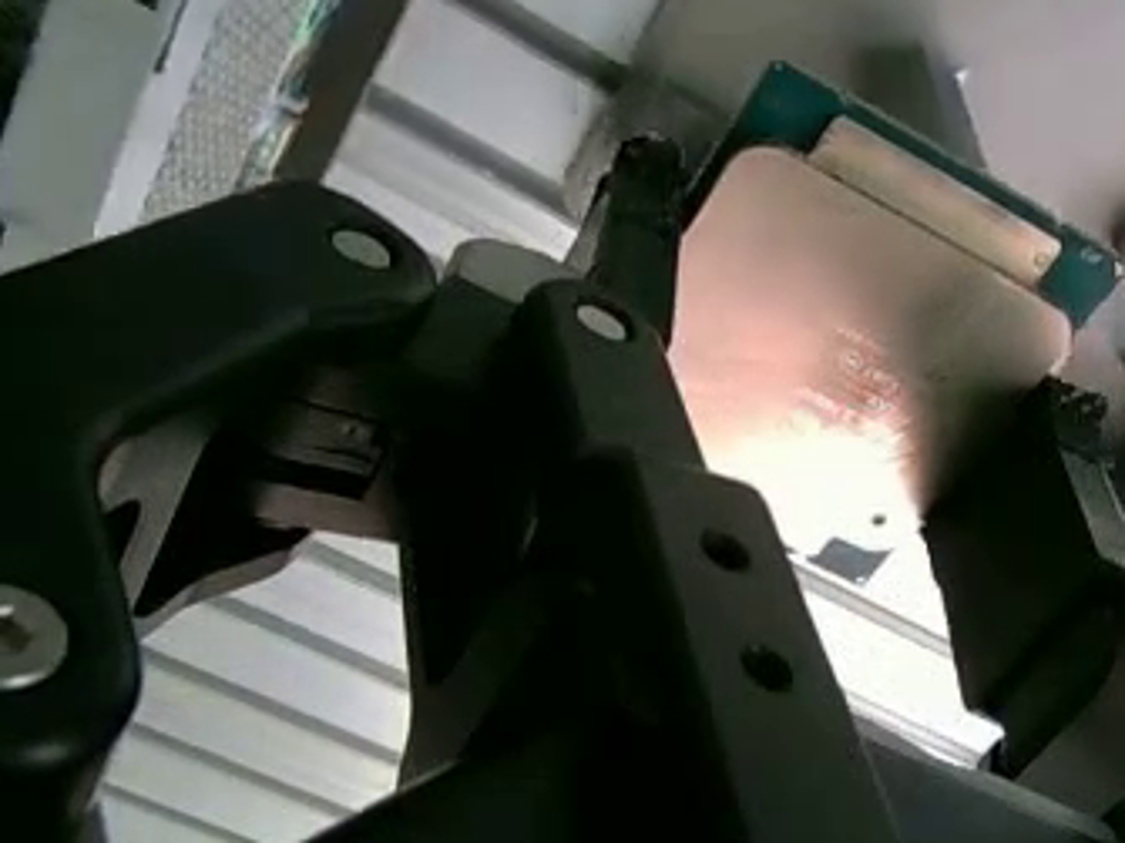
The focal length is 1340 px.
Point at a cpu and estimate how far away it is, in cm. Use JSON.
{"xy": [841, 317], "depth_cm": 14.1}
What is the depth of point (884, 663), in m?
0.481
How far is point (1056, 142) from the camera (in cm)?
36.6
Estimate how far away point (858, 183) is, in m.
0.135
